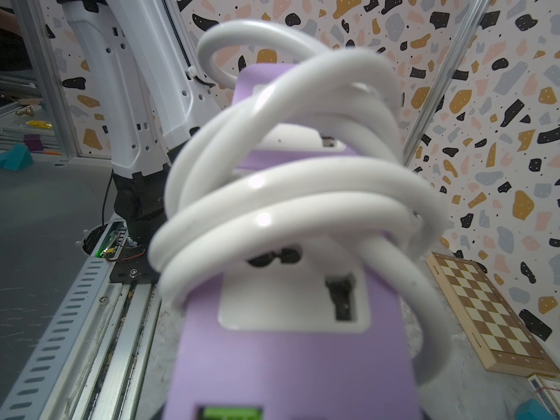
The spot at [212, 36] appears at a camera distance of 0.088 metres.
From where the picture was taken, the spot at [33, 15] is about 0.486 metres away.
Measured from the camera, the spot at [520, 31] is 0.524 metres away.
In the real scene, the spot at [520, 31] and the spot at [498, 340] are separated by 0.644 metres, point to point.
Seen from the camera, the spot at [77, 307] lies at a depth of 0.353 metres.
